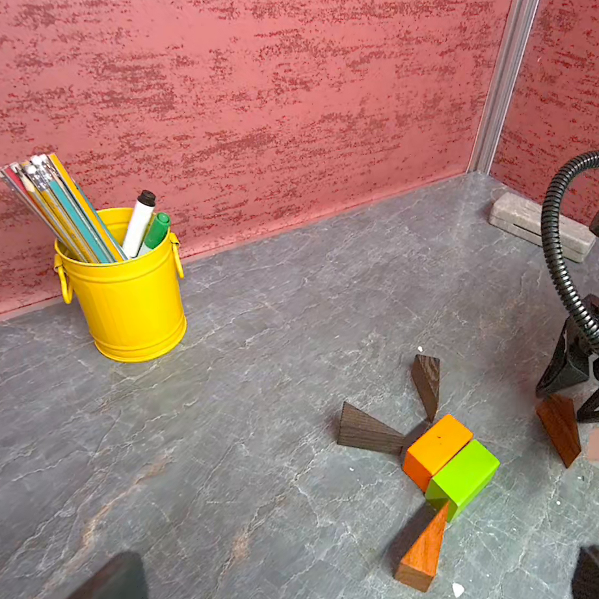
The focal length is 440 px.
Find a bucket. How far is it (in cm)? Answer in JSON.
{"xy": [128, 294], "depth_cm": 40.3}
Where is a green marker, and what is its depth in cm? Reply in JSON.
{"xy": [159, 229], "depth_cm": 41.3}
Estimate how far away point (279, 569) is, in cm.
32.9
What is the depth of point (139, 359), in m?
0.45
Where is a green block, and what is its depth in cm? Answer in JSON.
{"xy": [462, 478], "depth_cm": 36.7}
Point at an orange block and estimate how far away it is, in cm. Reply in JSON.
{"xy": [440, 443], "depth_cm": 38.9}
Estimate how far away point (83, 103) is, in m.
0.44
